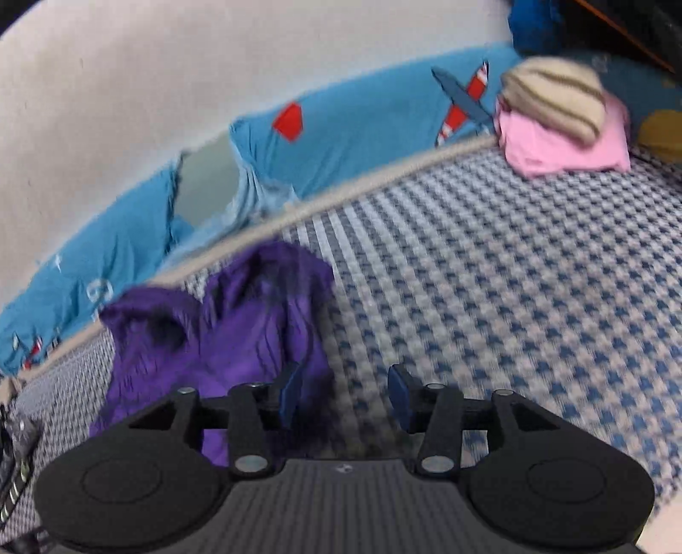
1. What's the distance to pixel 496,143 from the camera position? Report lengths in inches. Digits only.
17.9
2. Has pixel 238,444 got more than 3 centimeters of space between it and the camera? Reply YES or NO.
YES
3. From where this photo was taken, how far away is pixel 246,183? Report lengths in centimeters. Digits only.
45.4
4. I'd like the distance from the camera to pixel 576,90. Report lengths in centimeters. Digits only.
28.9
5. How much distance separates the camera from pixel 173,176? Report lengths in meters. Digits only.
0.438
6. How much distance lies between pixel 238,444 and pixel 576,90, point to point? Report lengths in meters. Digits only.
0.538
